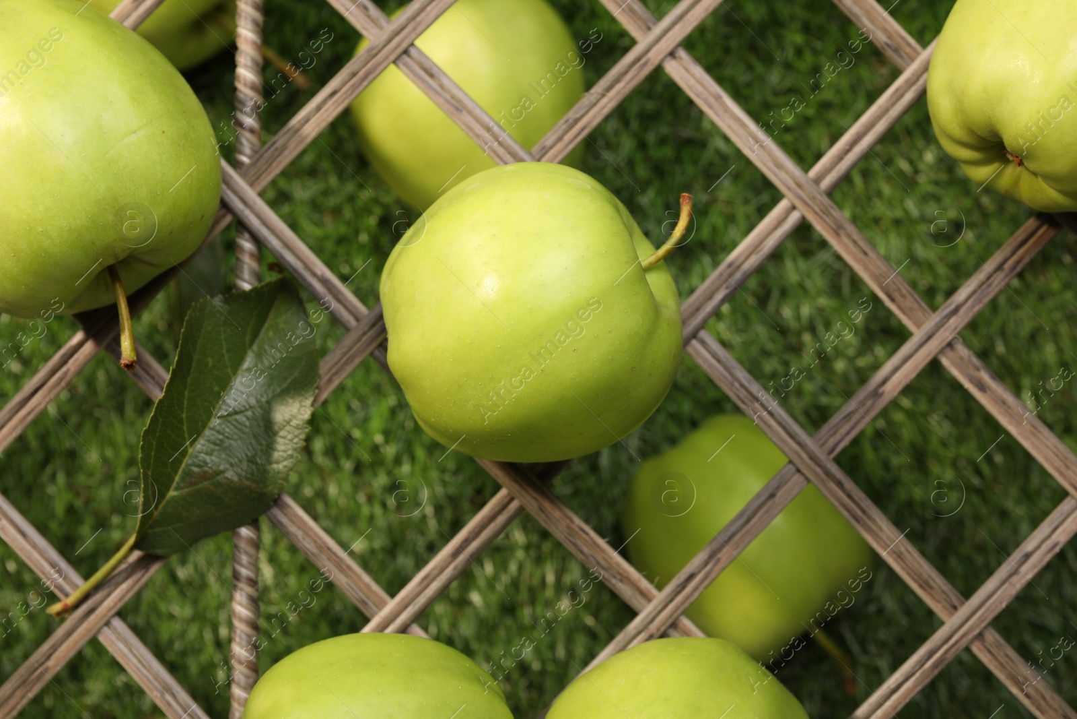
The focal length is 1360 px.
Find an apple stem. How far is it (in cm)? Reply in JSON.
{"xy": [124, 323], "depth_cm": 33.8}
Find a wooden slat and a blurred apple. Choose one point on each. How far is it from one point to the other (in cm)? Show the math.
Wooden slat: pixel (840, 438), depth ≈ 36.0 cm
Blurred apple: pixel (769, 564), depth ≈ 39.1 cm
Difference across the image ≈ 4.0 cm
Depth difference = 39.1 - 36.0 = 3.1 cm
Total distance = √(difference across the image² + depth difference²) = √(4.0² + 3.1²) = 5.1 cm
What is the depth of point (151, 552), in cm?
36.0
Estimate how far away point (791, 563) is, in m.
0.39
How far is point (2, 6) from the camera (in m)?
0.33
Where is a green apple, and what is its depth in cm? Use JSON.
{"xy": [530, 316], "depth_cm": 32.2}
